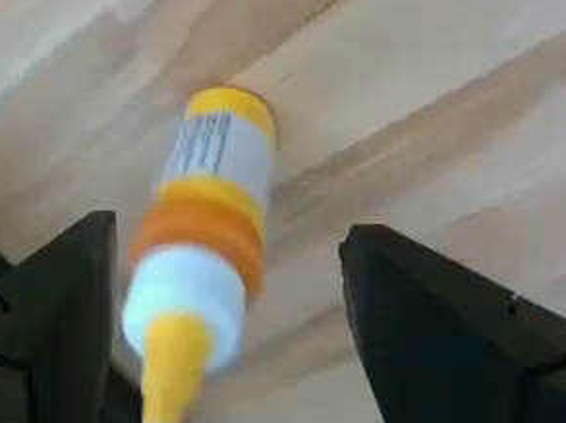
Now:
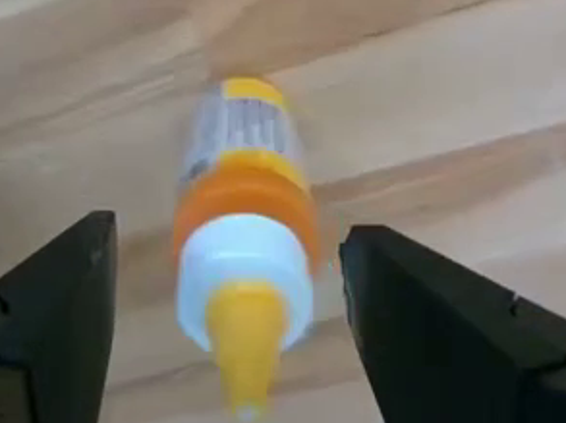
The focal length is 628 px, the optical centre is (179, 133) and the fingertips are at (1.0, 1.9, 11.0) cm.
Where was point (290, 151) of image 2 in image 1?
[241, 160]
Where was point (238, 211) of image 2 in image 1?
[172, 245]
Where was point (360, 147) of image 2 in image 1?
[343, 120]
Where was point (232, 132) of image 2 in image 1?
[179, 159]
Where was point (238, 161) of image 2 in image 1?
[174, 193]
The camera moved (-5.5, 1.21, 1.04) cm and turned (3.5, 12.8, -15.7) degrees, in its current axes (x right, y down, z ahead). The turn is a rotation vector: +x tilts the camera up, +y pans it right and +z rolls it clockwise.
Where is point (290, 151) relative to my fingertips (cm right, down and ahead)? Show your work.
Same point in image 1: (241, 160)
Lens distortion: small
Corrected for the turn = (241, 160) rotated by (-3.5, -12.8, 15.7) degrees = (87, 195)
Parallax in x = 87 - 290 = -203 px
Pixels from centre = 87 - 179 = -92 px
Depth = (focal length * move right - pixels from centre * move ahead) / parallax = (628 * (-5.5) - (-92) * 1.04) / (-203) = (-3454 - (-95.68)) / (-203) = -3358.32 / (-203) = 16.5 cm
Right of the camera = (x - centre x) * depth / focal length = (290 - 179) * 16.5 / 628 = 2.9 cm
Down from the camera = (y - centre y) * depth / focal length = (151 - 133) * 16.5 / 628 = 0.5 cm
Offset = (right, down, depth) - fingertips = (2.9, 0.5, 16.5) - (1.0, 1.9, 11.0) = (1.9, -1.4, 5.5) cm
If I closed now, would that point be between the fingertips? no
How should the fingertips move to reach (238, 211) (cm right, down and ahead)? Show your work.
Same point in image 1: (172, 245)
Lens distortion: small
Corrected for the turn = (172, 245) rotated by (-3.5, -12.8, 15.7) degrees = (-8, 263)
Parallax in x = -8 - 238 = -246 px
Pixels from centre = -8 - 179 = -187 px
Depth = (focal length * move right - pixels from centre * move ahead) / parallax = (628 * (-5.5) - (-187) * 1.04) / (-246) = (-3454 - (-194.48)) / (-246) = -3259.52 / (-246) = 13.3 cm
Right of the camera = (x - centre x) * depth / focal length = (238 - 179) * 13.3 / 628 = 1.2 cm
Down from the camera = (y - centre y) * depth / focal length = (211 - 133) * 13.3 / 628 = 1.7 cm
Offset = (right, down, depth) - fingertips = (1.2, 1.7, 13.3) - (1.0, 1.9, 11.0) = (0.2, -0.2, 2.3) cm
If I closed now, would that point be between the fingertips? no
